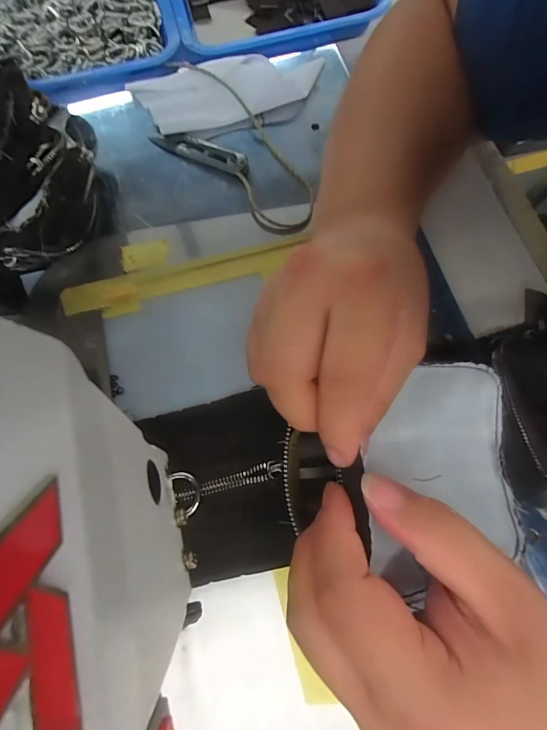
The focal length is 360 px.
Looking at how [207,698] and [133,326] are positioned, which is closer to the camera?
[207,698]

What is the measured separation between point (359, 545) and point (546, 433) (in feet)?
0.61

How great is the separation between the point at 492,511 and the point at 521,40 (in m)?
0.28

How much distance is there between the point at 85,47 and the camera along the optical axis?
1.219ft

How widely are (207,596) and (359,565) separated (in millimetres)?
135

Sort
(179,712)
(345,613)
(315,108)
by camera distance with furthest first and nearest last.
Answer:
1. (315,108)
2. (179,712)
3. (345,613)

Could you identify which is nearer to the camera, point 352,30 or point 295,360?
point 295,360

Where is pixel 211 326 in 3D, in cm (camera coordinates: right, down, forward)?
(-5.0, -3.0, 28.0)

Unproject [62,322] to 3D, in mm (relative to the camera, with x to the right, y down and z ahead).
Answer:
(-170, -35, 280)

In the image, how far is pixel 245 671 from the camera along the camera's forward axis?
0.731 feet

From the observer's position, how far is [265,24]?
406 mm

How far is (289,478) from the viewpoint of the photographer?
0.20 m

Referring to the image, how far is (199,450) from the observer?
25.3cm

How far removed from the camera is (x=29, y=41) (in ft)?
1.19

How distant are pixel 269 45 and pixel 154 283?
283 millimetres

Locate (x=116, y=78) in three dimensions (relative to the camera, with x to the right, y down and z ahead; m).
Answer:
(-0.159, -0.288, 0.352)

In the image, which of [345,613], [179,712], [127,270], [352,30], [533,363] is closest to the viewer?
[345,613]

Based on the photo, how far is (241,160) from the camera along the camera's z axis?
1.029ft

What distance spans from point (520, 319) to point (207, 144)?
12.29 inches

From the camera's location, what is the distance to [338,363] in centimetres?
14.1

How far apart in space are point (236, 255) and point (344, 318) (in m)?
0.18

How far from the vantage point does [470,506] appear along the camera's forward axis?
8.56 inches

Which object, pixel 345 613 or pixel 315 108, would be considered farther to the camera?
pixel 315 108
